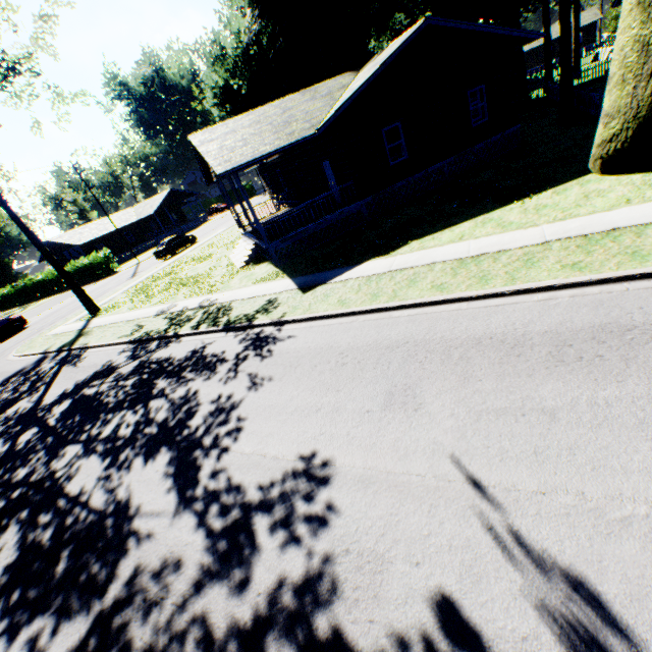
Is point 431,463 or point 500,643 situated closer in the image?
point 500,643

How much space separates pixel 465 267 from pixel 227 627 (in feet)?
27.1

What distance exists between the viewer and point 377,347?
7039mm

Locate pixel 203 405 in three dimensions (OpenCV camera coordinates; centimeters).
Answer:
(-287, 187, 762)

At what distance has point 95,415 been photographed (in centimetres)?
929

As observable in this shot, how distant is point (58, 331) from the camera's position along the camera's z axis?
21.4 metres

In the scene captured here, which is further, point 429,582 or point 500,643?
point 429,582

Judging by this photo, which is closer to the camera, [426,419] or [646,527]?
[646,527]

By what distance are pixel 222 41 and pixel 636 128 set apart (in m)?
28.6

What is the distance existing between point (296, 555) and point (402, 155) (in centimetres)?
2763

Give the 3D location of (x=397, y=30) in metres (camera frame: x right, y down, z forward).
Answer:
(7.65, -31.52, 34.72)

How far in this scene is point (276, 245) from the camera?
49.5 feet

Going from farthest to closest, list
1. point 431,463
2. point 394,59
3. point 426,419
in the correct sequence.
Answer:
point 394,59 → point 426,419 → point 431,463

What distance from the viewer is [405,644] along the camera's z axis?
2.99 m

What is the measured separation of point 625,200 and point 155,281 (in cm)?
2594

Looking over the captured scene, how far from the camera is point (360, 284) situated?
9.91 meters

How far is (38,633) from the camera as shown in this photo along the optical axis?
4406 millimetres

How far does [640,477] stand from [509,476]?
3.97 feet

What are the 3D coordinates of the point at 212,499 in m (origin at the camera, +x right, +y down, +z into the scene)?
(-1.82, 2.78, 5.21)

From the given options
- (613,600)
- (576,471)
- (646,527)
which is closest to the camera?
(613,600)

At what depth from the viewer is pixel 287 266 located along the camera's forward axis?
14.9 m

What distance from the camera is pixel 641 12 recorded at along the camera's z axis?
8266mm

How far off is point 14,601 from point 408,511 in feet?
20.2
